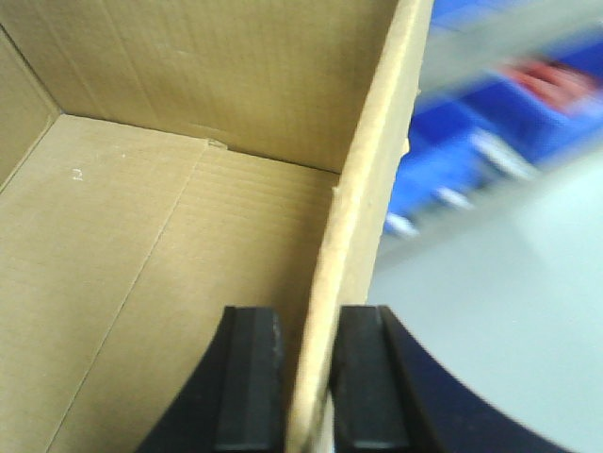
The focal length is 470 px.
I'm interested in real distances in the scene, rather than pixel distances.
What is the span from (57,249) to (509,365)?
46.44 inches

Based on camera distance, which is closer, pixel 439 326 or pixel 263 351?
pixel 263 351

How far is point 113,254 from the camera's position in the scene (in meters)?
0.33

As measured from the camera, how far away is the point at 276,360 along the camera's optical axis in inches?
3.56

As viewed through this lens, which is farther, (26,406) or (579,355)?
(579,355)

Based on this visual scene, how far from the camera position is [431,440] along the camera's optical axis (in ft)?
0.21

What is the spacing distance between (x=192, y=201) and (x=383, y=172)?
0.21 meters

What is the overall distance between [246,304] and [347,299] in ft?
0.60

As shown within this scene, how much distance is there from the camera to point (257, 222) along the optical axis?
12.93 inches

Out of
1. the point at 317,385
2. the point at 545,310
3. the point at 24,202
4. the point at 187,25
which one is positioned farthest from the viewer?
the point at 545,310

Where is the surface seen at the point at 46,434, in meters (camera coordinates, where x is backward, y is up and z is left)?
(-0.268, -0.128, 0.145)

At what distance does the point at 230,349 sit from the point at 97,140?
1.099 ft

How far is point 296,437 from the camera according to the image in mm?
84

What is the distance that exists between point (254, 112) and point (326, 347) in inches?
9.83

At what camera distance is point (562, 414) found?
111.6cm

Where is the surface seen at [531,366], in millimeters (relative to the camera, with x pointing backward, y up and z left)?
(-1200, -397, -593)

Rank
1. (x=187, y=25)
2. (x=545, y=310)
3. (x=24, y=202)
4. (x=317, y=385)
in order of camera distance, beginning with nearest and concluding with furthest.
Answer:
1. (x=317, y=385)
2. (x=187, y=25)
3. (x=24, y=202)
4. (x=545, y=310)

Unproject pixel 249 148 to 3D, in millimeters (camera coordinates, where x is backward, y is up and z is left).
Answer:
(-356, 48, 39)

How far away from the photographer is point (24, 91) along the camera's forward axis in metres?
0.36

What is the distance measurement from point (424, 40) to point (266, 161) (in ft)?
0.56

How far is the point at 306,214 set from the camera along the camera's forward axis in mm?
332

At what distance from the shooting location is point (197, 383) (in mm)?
84

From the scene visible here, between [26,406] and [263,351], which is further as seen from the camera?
[26,406]
